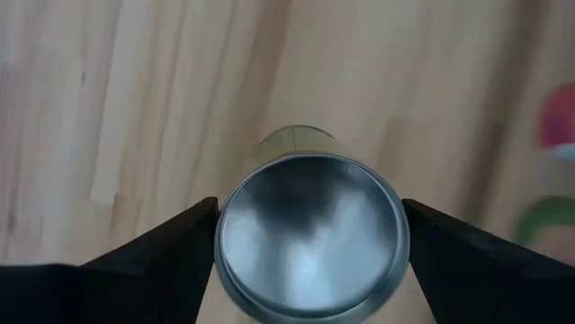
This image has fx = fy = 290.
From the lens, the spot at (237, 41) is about 24.7 cm away.
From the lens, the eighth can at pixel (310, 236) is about 10.3 cm away.
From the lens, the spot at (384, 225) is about 10.1 cm away.
